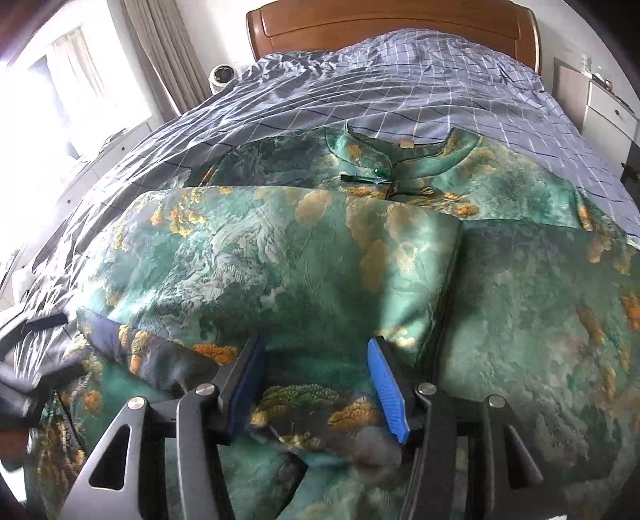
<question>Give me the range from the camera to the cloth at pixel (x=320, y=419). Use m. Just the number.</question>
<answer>0.094</answer>
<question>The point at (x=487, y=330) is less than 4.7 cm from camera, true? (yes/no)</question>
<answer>no</answer>
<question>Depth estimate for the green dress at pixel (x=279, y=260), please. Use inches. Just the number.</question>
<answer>5.5</answer>
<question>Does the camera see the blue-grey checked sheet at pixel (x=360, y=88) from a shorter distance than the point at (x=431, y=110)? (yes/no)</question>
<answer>no</answer>
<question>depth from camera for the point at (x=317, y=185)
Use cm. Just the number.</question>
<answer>21.5</answer>
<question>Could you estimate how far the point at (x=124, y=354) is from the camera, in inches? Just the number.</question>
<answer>5.0</answer>
